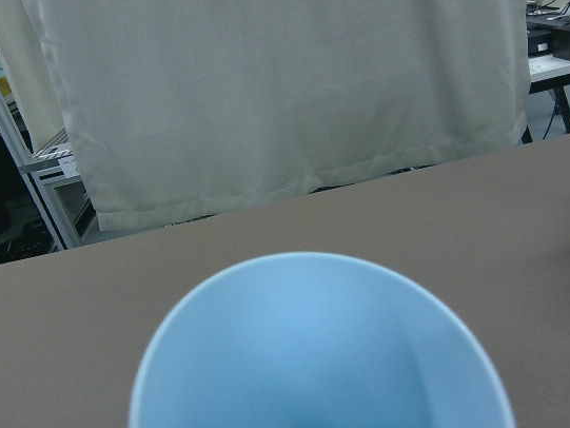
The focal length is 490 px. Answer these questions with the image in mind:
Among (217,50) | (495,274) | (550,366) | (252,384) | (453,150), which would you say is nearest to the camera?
(252,384)

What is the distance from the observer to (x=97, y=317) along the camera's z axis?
1.471 feet

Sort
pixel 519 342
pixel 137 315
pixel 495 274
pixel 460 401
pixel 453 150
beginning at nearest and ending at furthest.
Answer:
pixel 460 401, pixel 519 342, pixel 495 274, pixel 137 315, pixel 453 150

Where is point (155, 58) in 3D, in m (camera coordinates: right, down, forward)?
(-0.275, -0.330, 1.033)

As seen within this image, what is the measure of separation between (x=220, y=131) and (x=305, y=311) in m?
0.981

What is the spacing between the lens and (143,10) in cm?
99.3

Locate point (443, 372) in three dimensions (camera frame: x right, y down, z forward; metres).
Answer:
(0.043, 0.043, 0.134)

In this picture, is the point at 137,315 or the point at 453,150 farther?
the point at 453,150

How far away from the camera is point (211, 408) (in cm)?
14.5

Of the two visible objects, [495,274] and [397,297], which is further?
[495,274]

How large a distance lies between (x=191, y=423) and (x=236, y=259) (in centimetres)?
35.0

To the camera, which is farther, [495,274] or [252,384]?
[495,274]

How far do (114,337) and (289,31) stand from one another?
80.7 centimetres

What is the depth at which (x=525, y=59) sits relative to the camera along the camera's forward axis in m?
1.092

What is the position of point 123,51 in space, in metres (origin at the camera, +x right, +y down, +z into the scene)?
(-0.339, -0.343, 1.023)

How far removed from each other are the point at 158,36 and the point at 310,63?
0.325 m

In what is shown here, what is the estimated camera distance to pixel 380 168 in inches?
45.96

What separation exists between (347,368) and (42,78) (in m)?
1.310

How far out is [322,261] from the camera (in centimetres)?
15.0

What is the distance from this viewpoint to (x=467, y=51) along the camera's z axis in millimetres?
1046

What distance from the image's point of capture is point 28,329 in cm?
45.6

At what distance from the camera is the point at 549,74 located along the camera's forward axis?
1141 mm

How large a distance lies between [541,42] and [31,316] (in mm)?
1261
